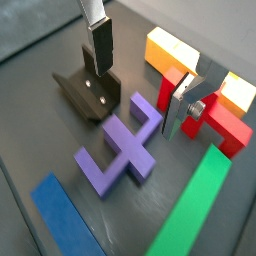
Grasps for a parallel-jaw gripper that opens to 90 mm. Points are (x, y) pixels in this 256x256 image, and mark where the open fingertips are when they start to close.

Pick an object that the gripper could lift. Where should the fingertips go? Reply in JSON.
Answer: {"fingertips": [[110, 157], [151, 151]]}

